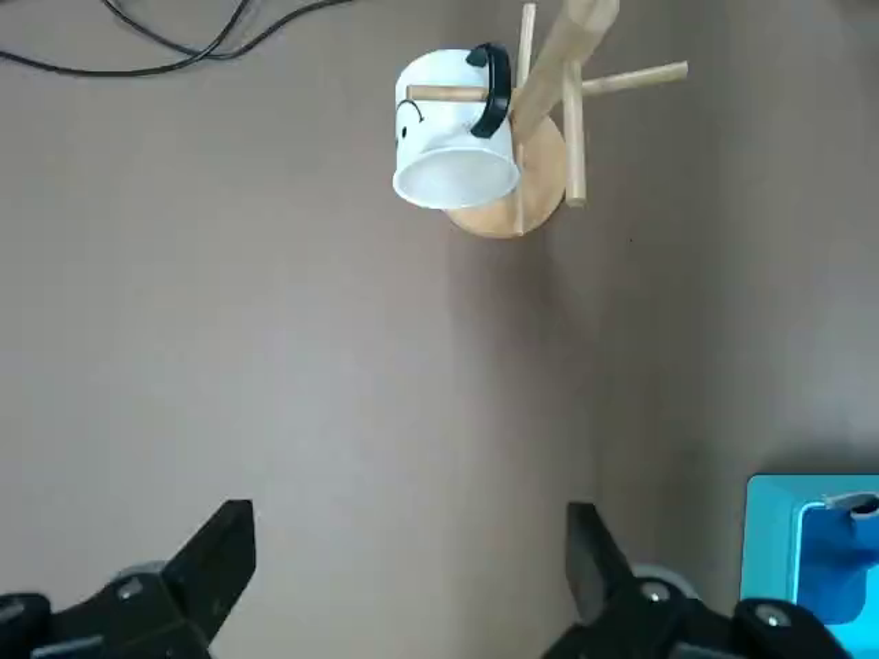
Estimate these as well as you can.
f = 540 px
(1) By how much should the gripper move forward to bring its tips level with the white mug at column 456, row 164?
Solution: The white mug at column 456, row 164: 24.9 cm.
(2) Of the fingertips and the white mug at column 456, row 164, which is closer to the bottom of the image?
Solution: The fingertips are nearer the bottom of the image than the white mug at column 456, row 164.
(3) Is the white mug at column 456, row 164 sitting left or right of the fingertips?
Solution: Right!
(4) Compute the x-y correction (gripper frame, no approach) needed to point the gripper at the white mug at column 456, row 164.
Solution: Go 1.5 cm to the right and 14.5 cm up.
